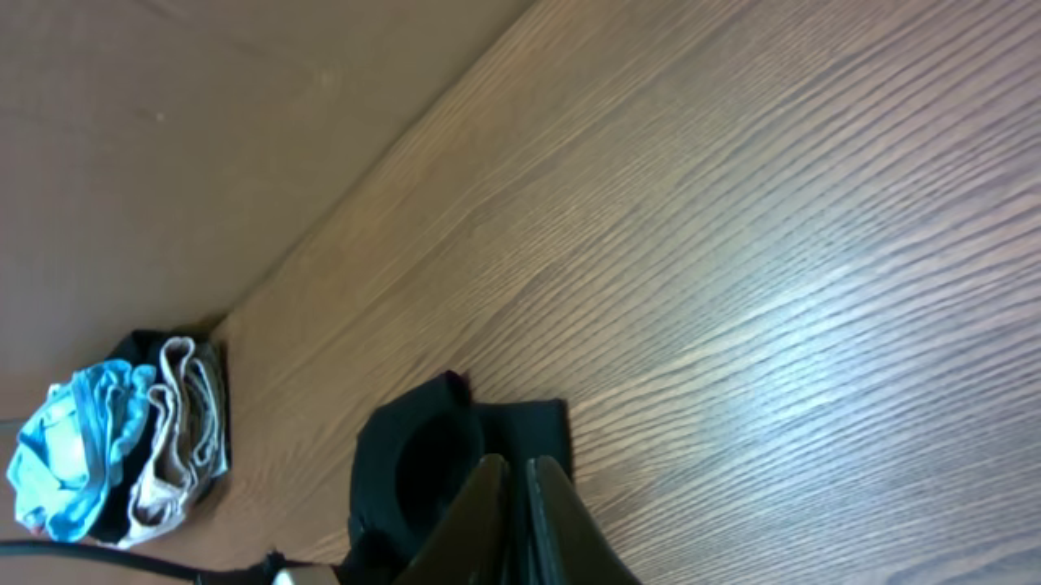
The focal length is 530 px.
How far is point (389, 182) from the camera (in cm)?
61.8
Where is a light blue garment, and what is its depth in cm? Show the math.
Location: (82, 433)
Endpoints: (37, 528), (113, 361)
Size in the image = √((113 - 37)² + (528 - 361)²) = 183 px
True size ≈ 23.5 cm
Distance from the camera = focal length · true size / size in the image = 530 · 23.5 / 183 = 68.1 cm
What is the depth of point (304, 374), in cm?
66.0
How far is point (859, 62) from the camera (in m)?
0.340
